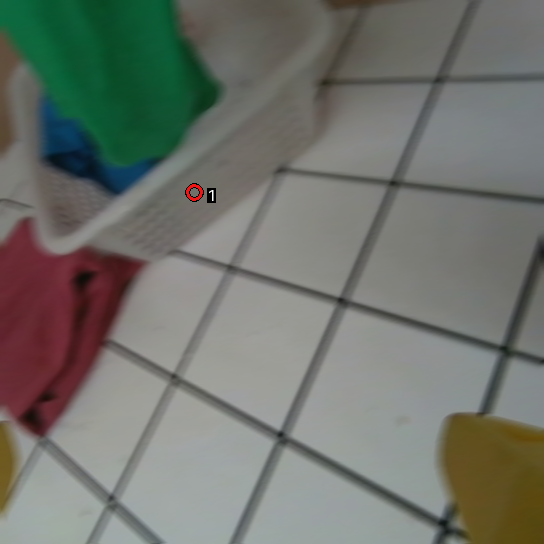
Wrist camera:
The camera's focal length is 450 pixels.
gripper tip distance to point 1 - 27 cm
